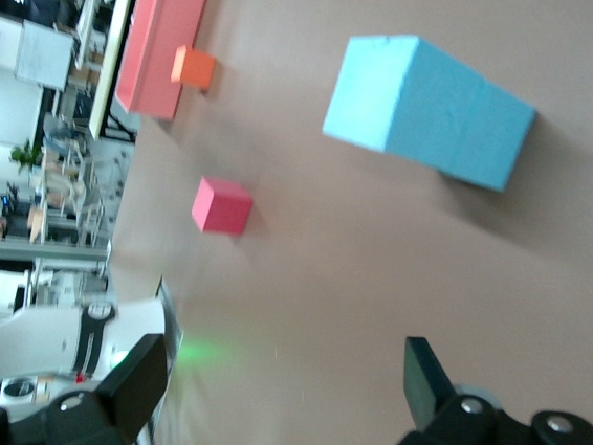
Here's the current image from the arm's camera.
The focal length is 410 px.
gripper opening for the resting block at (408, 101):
5.9 centimetres
